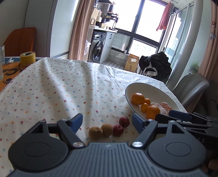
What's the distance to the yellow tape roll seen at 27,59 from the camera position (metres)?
Depth: 0.32 metres.
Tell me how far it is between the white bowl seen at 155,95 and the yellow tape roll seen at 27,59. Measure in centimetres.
55 centimetres or so.
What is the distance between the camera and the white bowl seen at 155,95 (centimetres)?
Somewhere near 35 centimetres.
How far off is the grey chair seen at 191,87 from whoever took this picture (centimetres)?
About 87 centimetres from the camera.
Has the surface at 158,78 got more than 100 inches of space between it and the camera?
no
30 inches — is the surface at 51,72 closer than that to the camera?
yes
